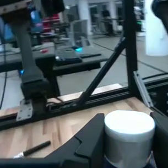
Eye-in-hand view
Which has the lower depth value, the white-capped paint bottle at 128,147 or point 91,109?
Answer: the white-capped paint bottle at 128,147
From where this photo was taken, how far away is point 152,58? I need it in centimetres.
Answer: about 409 cm
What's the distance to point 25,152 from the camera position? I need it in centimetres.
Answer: about 49 cm
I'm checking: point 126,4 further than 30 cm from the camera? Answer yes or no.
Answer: yes
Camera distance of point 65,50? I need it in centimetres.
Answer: about 138 cm
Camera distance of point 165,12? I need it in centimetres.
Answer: about 68 cm
